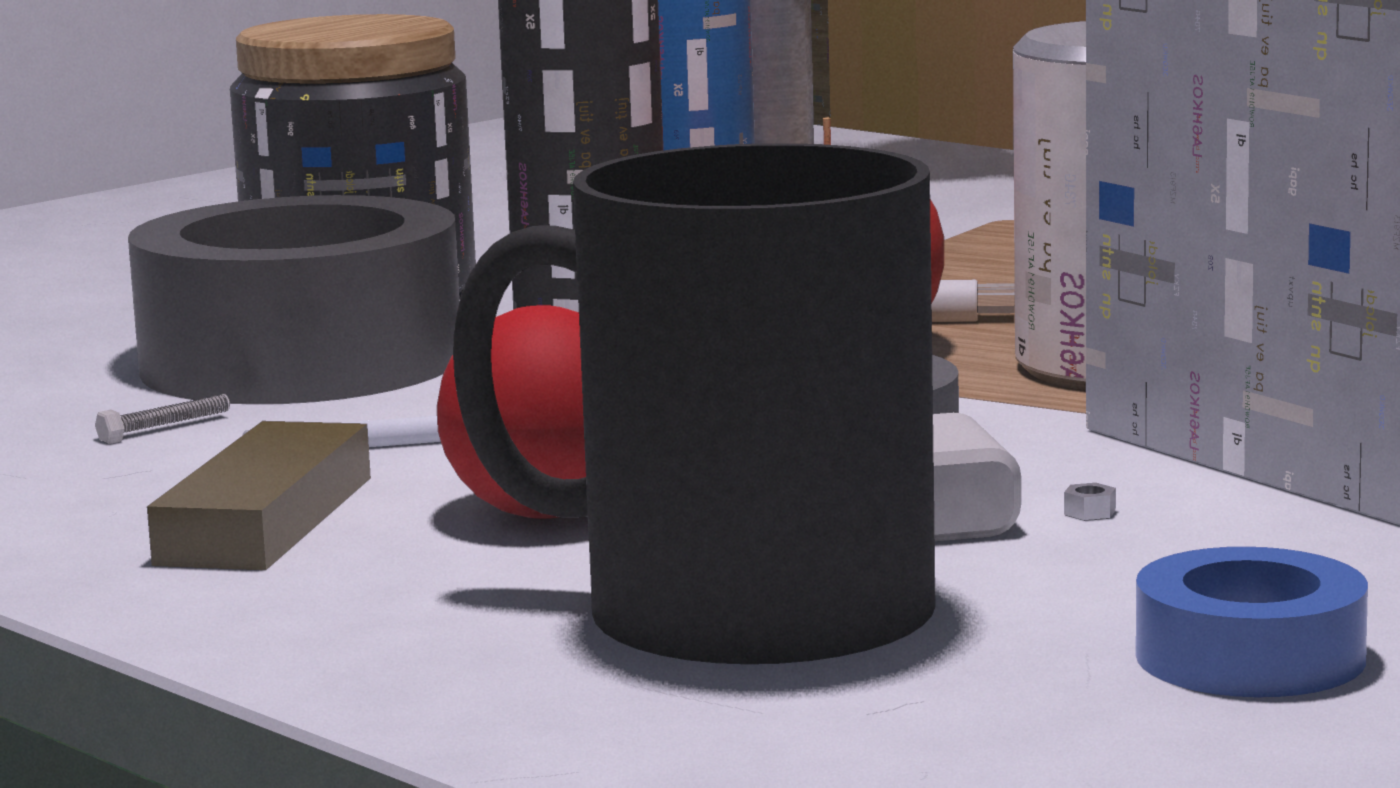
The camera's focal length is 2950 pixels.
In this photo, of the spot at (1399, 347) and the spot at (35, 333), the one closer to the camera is the spot at (1399, 347).
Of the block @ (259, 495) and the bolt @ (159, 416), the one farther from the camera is the bolt.
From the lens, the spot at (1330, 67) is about 0.786 meters away.
